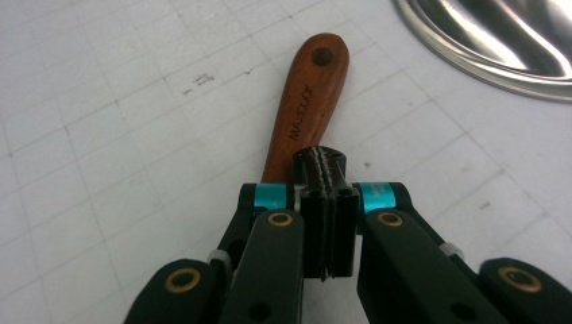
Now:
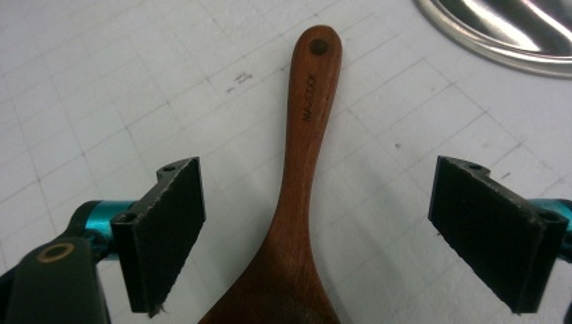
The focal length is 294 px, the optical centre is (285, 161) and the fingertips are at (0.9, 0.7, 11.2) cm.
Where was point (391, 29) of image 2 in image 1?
[370, 36]
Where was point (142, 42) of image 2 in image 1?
[97, 34]
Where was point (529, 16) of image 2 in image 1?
[516, 32]
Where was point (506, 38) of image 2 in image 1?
[491, 54]
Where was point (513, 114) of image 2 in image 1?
[496, 136]
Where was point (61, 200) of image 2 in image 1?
out of view
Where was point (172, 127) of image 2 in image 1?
[117, 129]
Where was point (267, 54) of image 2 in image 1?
[233, 55]
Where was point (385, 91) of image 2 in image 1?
[358, 102]
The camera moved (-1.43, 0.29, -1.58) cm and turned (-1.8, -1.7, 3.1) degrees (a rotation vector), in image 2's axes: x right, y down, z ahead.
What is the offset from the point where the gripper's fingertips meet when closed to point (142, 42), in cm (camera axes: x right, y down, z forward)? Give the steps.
Match in image 1: (97, 34)
Lens distortion: small
With the camera's turn undone = (97, 34) rotated by (1.8, 1.7, -3.1) degrees = (100, 36)
Parallax in x = 100 − 142 = -42 px
Pixels from centre = 100 − 285 = -185 px
Depth = (focal length × move right − pixels from centre × move ahead) ÷ parallax = (294 × (-1.43) − (-185) × (-1.58)) ÷ (-42) = (-420.42 − 292.3) ÷ (-42) = -712.72 ÷ (-42) = 17.0 cm
Right of the camera = (x − centre x) × depth ÷ focal length = (142 − 285) × 17.0 ÷ 294 = -8.3 cm
Down from the camera = (y − centre y) × depth ÷ focal length = (42 − 161) × 17.0 ÷ 294 = -6.9 cm
Offset = (right, down, depth) − fingertips = (-8.3, -6.9, 17.0) − (0.9, 0.7, 11.2) = (-9.2, -7.6, 5.8) cm
Between the fingers? no
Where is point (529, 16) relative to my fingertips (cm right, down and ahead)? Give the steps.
Match in image 1: (516, 32)
Lens distortion: small
With the camera's turn undone = (516, 32) rotated by (1.8, 1.7, -3.1) degrees = (526, 4)
Parallax in y = 4 − 16 = -12 px
Pixels from centre = 4 − 161 = -157 px
Depth = (focal length × move down − pixels from centre × move ahead) ÷ parallax = (294 × 0.29 − (-157) × (-1.58)) ÷ (-12) = (85.26 − 248.06) ÷ (-12) = -162.8 ÷ (-12) = 13.6 cm
Right of the camera = (x − centre x) × depth ÷ focal length = (529 − 285) × 13.6 ÷ 294 = 11.3 cm
Down from the camera = (y − centre y) × depth ÷ focal length = (16 − 161) × 13.6 ÷ 294 = -6.7 cm
Offset = (right, down, depth) − fingertips = (11.3, -6.7, 13.6) − (0.9, 0.7, 11.2) = (10.4, -7.4, 2.4) cm
Between the fingers? no
